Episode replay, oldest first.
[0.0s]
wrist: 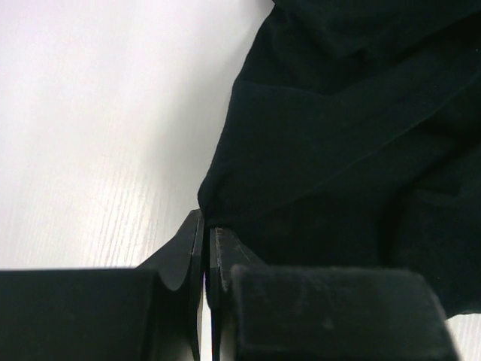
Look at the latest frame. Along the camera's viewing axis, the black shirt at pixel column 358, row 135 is 9in out.
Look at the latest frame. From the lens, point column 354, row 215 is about 9in away.
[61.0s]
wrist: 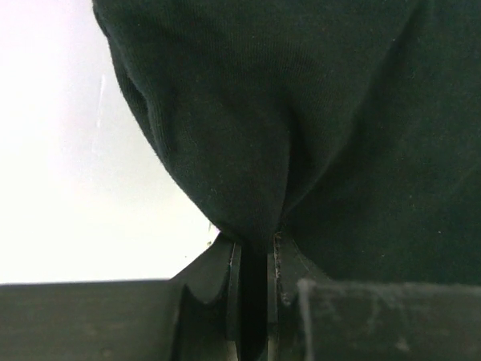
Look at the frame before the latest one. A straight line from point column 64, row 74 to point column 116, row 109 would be 2in long.
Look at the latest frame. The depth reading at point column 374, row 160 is 6in.
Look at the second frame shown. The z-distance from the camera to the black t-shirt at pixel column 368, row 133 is 6in.
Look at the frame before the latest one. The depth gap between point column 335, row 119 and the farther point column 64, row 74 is 2in.
